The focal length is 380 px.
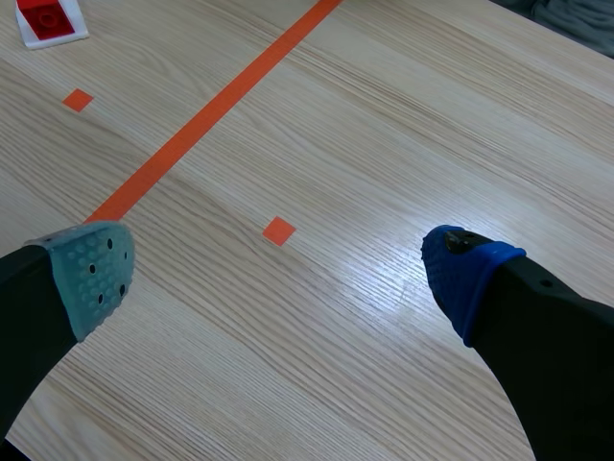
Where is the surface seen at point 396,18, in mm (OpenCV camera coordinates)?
(97, -243, 430)

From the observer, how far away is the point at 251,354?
26.7 centimetres

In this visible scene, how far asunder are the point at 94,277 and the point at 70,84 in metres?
0.337

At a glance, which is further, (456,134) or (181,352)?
(456,134)

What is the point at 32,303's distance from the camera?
0.249 feet

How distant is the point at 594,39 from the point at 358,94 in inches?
12.28

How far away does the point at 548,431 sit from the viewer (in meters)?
0.071

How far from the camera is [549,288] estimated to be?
0.074 meters

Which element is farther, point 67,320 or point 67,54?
point 67,54

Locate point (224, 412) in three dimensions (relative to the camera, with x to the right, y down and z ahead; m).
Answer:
(-0.059, 0.123, 0.249)

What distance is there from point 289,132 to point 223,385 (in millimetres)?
221

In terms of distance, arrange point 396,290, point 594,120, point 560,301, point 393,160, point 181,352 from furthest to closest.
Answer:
point 594,120, point 393,160, point 396,290, point 181,352, point 560,301

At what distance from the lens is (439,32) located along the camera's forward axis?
16.72 inches

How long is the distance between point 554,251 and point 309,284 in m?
0.219

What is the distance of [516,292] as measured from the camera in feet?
0.255

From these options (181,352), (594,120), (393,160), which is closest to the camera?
(181,352)

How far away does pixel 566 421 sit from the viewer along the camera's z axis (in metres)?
0.067

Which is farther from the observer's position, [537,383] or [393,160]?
[393,160]

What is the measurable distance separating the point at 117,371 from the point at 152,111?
22.3 centimetres

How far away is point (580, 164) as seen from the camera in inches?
14.43

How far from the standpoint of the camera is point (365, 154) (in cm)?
34.6

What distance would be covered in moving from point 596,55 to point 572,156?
15.8 centimetres

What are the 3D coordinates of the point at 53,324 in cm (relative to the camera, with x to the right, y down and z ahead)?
(-5.8, 2.1, 8.2)
